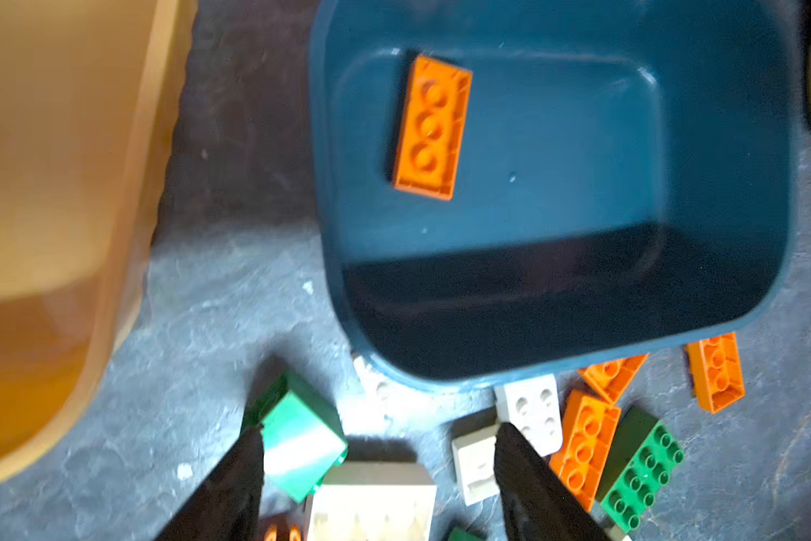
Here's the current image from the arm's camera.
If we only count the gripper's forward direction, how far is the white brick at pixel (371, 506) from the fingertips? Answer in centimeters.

Only counting the approach direction, the white brick at pixel (371, 506) is forward of the fingertip plane by 4.5 cm.

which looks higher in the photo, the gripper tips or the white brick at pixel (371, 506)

In the photo, the gripper tips appear higher than the white brick at pixel (371, 506).

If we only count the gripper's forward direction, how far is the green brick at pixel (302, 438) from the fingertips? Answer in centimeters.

Only counting the approach direction, the green brick at pixel (302, 438) is forward of the fingertip plane by 4.7 cm.

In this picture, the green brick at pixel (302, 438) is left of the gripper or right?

For alignment with the green brick at pixel (302, 438), the direction of travel is left.

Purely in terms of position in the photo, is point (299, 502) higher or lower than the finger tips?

In the photo, point (299, 502) appears lower than the finger tips.

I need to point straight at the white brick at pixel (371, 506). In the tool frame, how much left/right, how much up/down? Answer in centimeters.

The sideways and vertical offset from the gripper's axis to the white brick at pixel (371, 506) is 0.4 cm left and 11.0 cm down.

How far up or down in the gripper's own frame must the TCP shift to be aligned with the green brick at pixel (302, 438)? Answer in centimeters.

The gripper's vertical error to the green brick at pixel (302, 438), expressed in its own frame, is 6.3 cm down.

